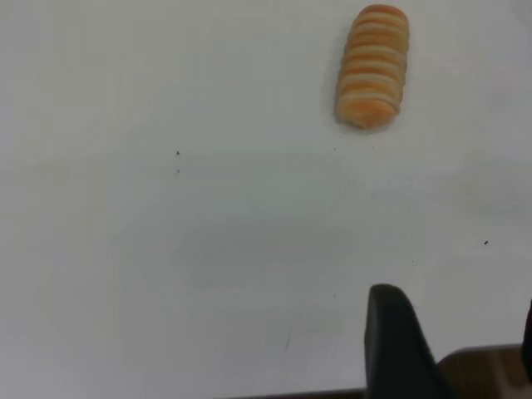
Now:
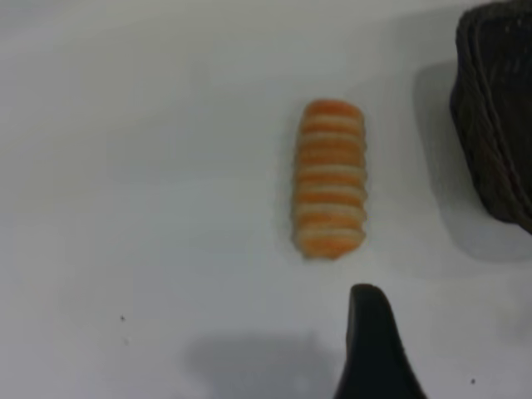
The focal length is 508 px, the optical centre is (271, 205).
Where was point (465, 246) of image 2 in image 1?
[491, 137]
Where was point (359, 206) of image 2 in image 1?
[398, 83]
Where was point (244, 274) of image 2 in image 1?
[287, 135]
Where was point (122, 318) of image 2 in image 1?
[178, 153]
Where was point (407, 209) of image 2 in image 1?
[441, 103]
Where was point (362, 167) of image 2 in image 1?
[404, 57]
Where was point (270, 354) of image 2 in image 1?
[302, 197]
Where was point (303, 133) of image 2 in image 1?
[354, 28]
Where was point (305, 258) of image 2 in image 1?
[343, 129]
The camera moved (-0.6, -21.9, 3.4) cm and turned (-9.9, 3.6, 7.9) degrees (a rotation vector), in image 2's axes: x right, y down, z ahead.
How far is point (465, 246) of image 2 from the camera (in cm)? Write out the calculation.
Match in image 1: (491, 137)
Lens distortion: small
Corrected for the turn = (491, 137) rotated by (9.9, -3.6, -7.9) degrees = (445, 19)
Disparity in y = 19 - 246 = -227 px
Pixels from centre = 19 - 205 = -186 px
Depth = (focal length * move down - pixels from centre * move ahead) / disparity = (508 * (-21.9) - (-186) * 3.4) / (-227) = (-11125.2 - (-632.4)) / (-227) = -10492.8 / (-227) = 46.2 cm
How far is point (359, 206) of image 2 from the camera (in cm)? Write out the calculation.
Match in image 1: (398, 83)
Lens distortion: small
Corrected for the turn = (398, 83) rotated by (9.9, -3.6, -7.9) degrees = (346, -28)
Disparity in y = -28 - 206 = -234 px
Pixels from centre = -28 - 205 = -233 px
Depth = (focal length * move down - pixels from centre * move ahead) / disparity = (508 * (-21.9) - (-233) * 3.4) / (-234) = (-11125.2 - (-792.2)) / (-234) = -10333 / (-234) = 44.2 cm
